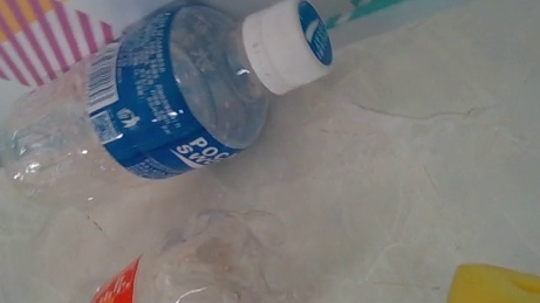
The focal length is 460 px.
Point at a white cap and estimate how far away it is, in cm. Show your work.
Position in the image: (286, 40)
Edge pixels: (270, 6), (304, 83)
Span in the image = sqrt((304 - 270)^2 + (83 - 6)^2) = 84 px
True span ≈ 2.9 cm
Distance from the camera = focal length * true span / span in the image = 460 * 2.9 / 84 = 15.9 cm
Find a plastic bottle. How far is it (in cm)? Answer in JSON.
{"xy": [166, 103], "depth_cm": 16.0}
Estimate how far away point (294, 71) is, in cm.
15.6
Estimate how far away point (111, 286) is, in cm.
17.5
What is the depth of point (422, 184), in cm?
15.8
